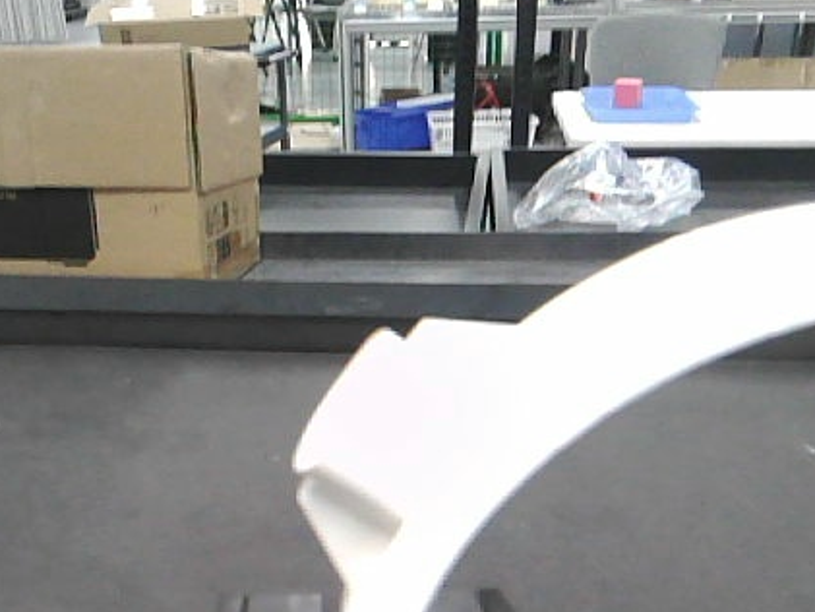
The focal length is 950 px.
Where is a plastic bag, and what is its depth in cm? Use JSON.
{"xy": [595, 186], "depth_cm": 159.1}
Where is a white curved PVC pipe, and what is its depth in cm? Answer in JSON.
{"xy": [440, 419], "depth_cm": 10.3}
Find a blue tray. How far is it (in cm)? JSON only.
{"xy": [666, 105], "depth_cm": 212.9}
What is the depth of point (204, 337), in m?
0.994
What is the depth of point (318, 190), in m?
1.826
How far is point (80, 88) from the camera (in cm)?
92.1
